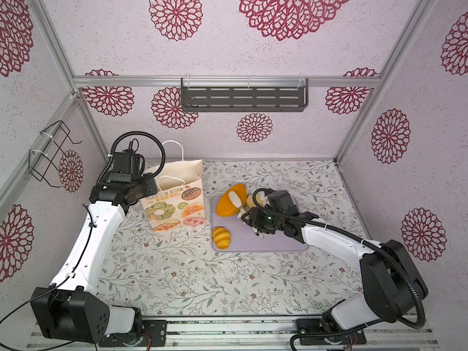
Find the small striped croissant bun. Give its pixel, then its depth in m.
(221, 236), 0.929 m
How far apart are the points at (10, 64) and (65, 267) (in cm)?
61.4
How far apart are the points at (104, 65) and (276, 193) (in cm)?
78.3
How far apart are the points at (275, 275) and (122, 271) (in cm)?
55.0
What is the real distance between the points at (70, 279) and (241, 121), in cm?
91.4
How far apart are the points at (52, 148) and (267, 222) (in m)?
0.75
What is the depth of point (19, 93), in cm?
70.5
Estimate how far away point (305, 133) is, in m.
1.17
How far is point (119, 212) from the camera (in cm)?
51.6
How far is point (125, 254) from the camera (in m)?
0.93
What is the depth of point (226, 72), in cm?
94.0
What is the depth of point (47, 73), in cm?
83.3
